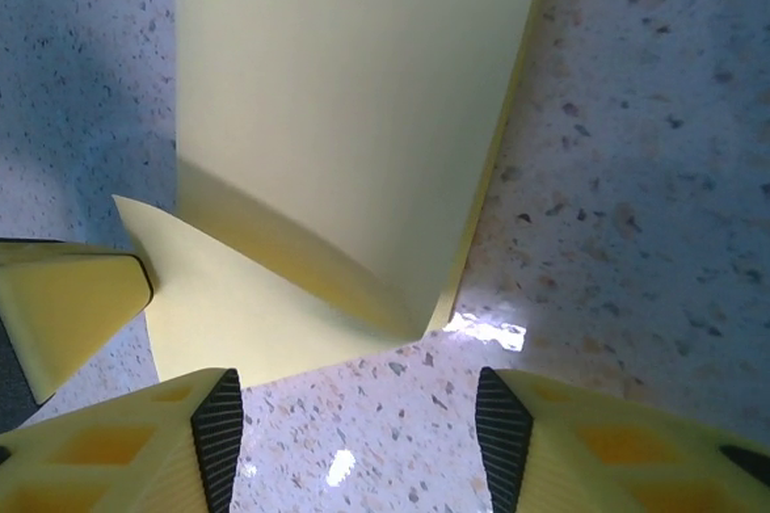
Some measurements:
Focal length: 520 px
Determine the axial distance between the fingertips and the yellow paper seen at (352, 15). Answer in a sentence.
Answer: Only counting the approach direction, the yellow paper seen at (352, 15) is forward of the fingertip plane by 1.7 inches.
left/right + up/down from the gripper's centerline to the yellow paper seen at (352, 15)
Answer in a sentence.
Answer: Pointing the fingers straight at the yellow paper seen at (352, 15) calls for a shift of 0.1 inches left and 2.4 inches up.
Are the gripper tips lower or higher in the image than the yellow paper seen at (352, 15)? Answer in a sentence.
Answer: The gripper tips are lower in the image.
